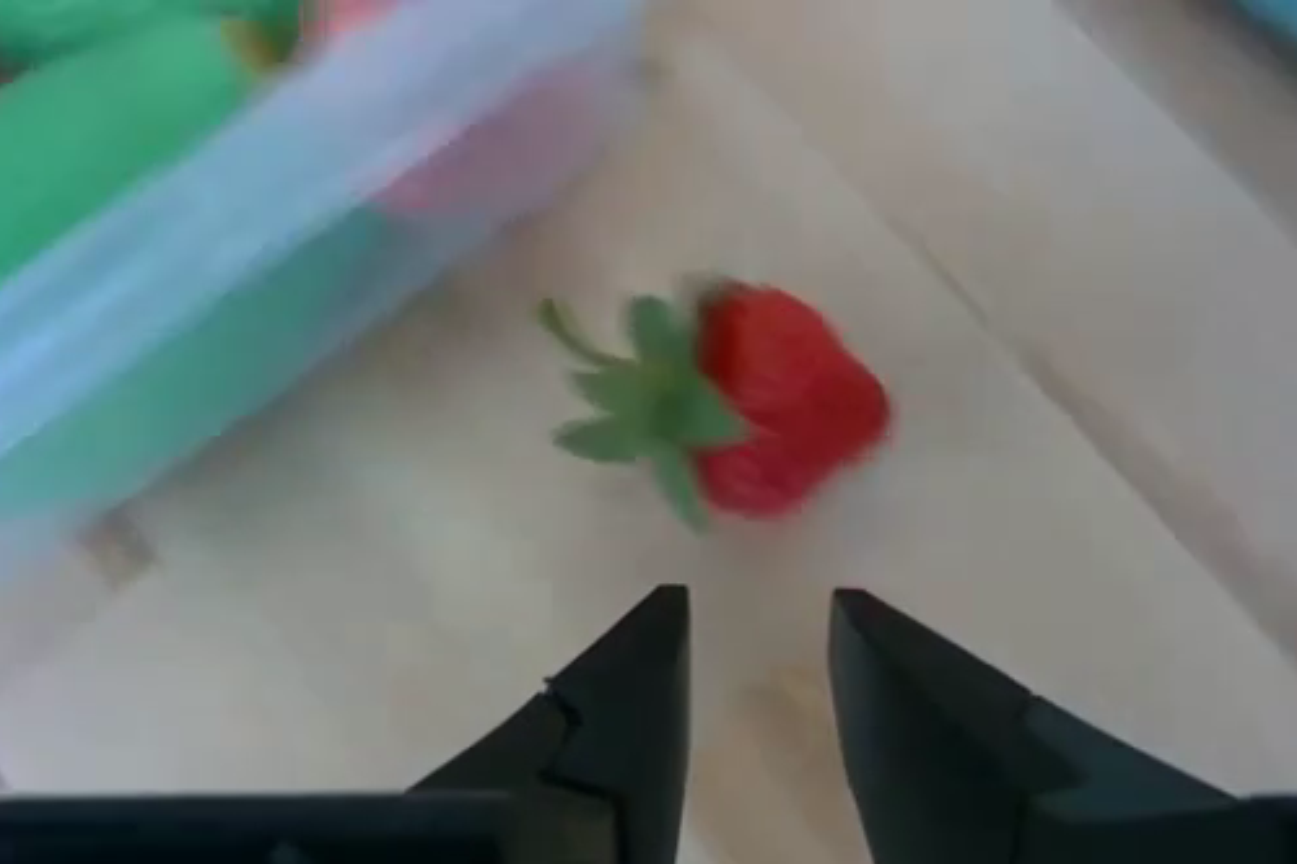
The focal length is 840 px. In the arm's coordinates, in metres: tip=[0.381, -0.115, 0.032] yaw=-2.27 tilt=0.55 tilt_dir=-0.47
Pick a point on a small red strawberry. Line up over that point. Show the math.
Small red strawberry: pixel (753, 403)
Spot straight below the gripper: (774, 625)
Error right in the image ~ -0.001 m
Error up in the image ~ 0.031 m
Image right, in the arm's axes = (cos(yaw), sin(yaw)) = (cos(-2.27), sin(-2.27)) = (-0.644, -0.765)
Image up, in the arm's axes = (-sin(yaw), cos(yaw)) = (0.765, -0.644)
Move = error right * image right + error up * image up = -0.001 * (-0.644, -0.765) + 0.031 * (0.765, -0.644) = (0.024, -0.019) m
Target = tip + move = (0.381, -0.115) + (0.024, -0.019) = (0.405, -0.134) m
Distance to move = sqrt(0.024**2 + (-0.019)**2) = 0.031 m
Lined up already (within 0.02 m)? 0.031 >= 0.02, so no
